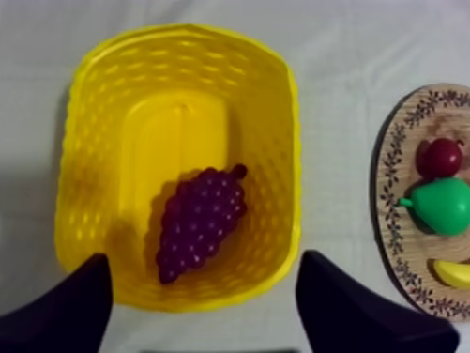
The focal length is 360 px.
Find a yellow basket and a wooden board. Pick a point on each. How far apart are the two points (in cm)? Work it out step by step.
Yellow basket: pixel (182, 107), depth ≈ 39.3 cm
Wooden board: pixel (445, 111), depth ≈ 39.8 cm
Gap in the image plane ≈ 35.0 cm
Depth gap = 39.8 − 39.3 = 0.5 cm
Straight-line distance = √(gap in the image plane² + depth gap²) = √(35.0² + 0.5²) = 35.0 cm
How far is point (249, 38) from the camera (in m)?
0.289
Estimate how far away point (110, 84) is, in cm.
33.1
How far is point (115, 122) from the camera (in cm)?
36.9
